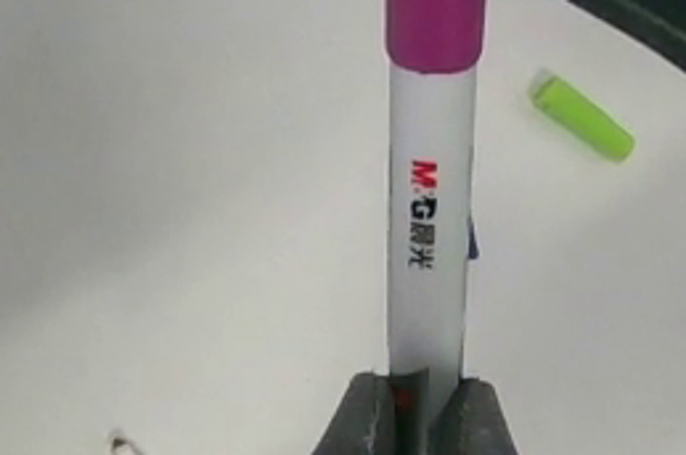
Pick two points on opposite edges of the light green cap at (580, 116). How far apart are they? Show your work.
True size ≈ 4.3 cm
Edge pixels: (533, 81), (628, 152)
Size in pixels = √((628 − 533)² + (152 − 81)²) = 119 px
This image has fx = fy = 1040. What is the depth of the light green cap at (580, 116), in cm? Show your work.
Distance = focal length × true size / size in pixels = 1040 × 4.3 / 119 = 37.6 cm
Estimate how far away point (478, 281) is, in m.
0.337
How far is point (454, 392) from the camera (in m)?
0.137
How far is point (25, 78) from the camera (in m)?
0.261
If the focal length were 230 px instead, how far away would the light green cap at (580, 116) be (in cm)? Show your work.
Distance = focal length × true size / size in pixels = 230 × 4.3 / 119 = 8.3 cm
